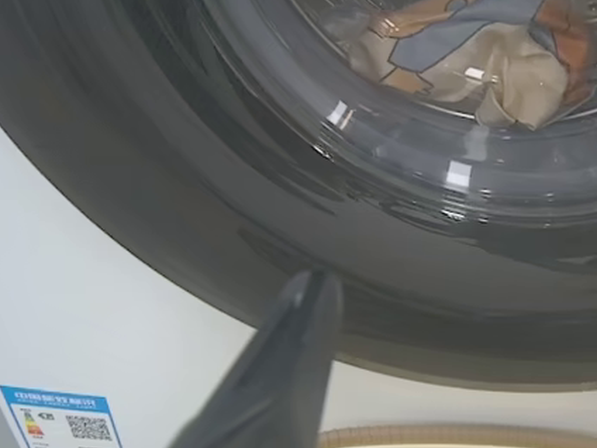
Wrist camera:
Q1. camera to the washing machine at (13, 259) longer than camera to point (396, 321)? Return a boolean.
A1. True

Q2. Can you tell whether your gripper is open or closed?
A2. It looks closed

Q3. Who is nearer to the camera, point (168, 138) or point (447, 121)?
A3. Point (168, 138)

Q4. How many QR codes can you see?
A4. One

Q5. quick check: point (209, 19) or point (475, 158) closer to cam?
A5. Point (209, 19)

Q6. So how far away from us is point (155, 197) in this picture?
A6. Approximately 31.5 cm

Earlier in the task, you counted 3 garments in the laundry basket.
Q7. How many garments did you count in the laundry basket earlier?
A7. 3 garments

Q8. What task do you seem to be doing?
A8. Possibly using the washing machine

